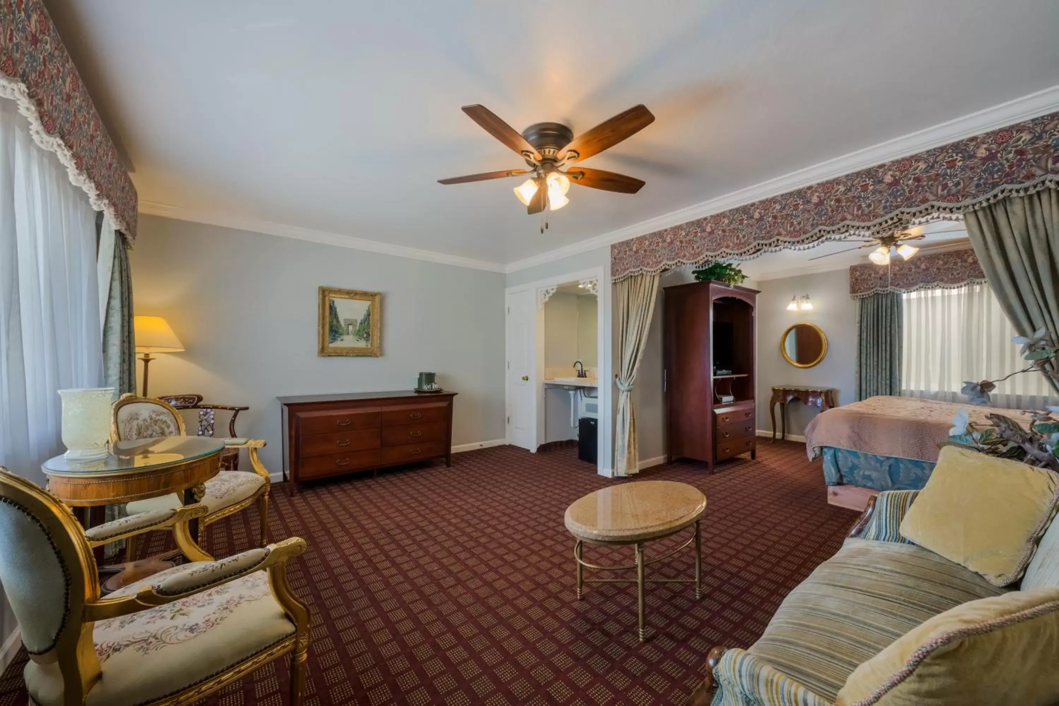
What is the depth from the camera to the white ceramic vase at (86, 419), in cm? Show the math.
Edge pixels: (86, 388), (86, 460)
Physical size across the line of sight ≈ 29.7 cm
Apparent size = 460 - 388 = 72 px
Focal length ≈ 420 px
Depth = focal length × physical size / apparent size = 420 × 29.7 / 72 = 173.2 cm
